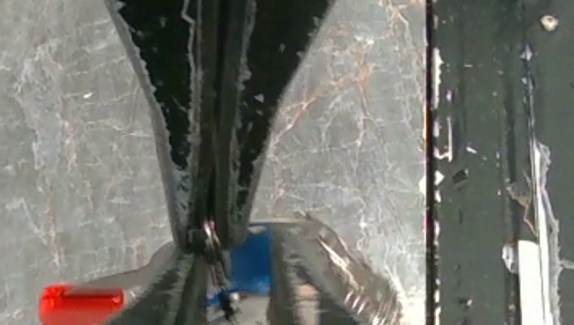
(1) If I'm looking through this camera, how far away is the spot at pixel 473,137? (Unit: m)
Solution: 0.450 metres.
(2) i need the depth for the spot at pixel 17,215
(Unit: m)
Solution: 0.431 metres.
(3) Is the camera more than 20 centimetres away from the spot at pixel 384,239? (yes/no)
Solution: Yes.
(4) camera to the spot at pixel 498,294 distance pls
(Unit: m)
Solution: 0.407 metres.
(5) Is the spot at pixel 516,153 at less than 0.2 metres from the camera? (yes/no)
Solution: No.
